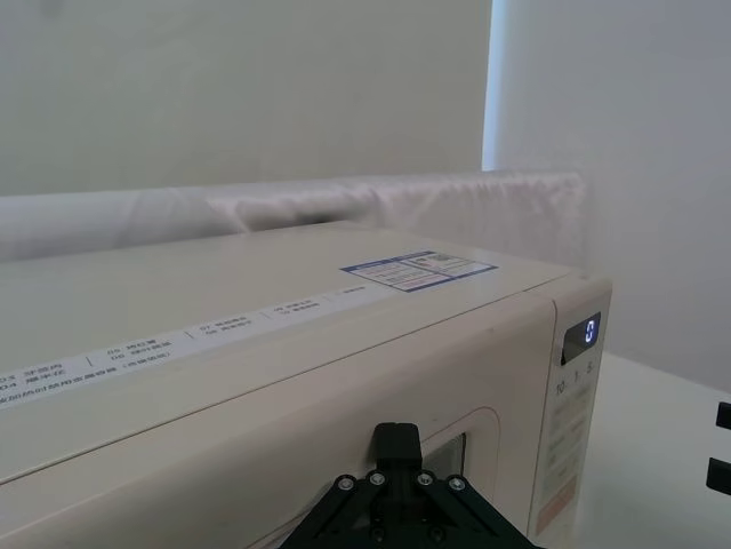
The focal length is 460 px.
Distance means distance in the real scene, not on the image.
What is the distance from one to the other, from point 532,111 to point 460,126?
159 millimetres

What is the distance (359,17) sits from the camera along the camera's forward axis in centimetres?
65.6

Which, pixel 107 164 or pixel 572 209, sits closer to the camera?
pixel 107 164

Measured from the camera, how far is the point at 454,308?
0.240 meters

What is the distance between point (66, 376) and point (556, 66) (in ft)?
3.114

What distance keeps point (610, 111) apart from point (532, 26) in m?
0.233

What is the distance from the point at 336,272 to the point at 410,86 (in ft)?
1.846

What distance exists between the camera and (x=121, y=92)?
45.6 cm

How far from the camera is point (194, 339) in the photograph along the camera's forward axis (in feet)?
0.650

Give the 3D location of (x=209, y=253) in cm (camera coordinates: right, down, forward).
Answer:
(-12.6, -1.7, 35.6)

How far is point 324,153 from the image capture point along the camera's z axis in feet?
2.141

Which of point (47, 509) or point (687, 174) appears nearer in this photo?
point (47, 509)

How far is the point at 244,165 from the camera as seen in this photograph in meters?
0.566

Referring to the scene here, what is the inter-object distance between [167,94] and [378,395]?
454 mm

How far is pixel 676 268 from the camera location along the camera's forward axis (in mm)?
789

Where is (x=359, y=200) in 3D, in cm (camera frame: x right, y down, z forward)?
(-1.2, -8.7, 53.5)

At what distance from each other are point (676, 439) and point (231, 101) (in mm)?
688

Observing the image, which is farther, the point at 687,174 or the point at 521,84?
the point at 521,84

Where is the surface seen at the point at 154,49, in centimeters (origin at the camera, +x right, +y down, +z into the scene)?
(-22.5, -23.5, 47.1)

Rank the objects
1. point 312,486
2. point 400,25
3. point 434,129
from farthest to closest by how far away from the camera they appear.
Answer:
point 434,129, point 400,25, point 312,486

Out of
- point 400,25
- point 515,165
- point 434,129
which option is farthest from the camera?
point 515,165

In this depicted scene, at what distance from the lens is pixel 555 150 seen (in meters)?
0.897

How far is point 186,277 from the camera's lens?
0.290 metres
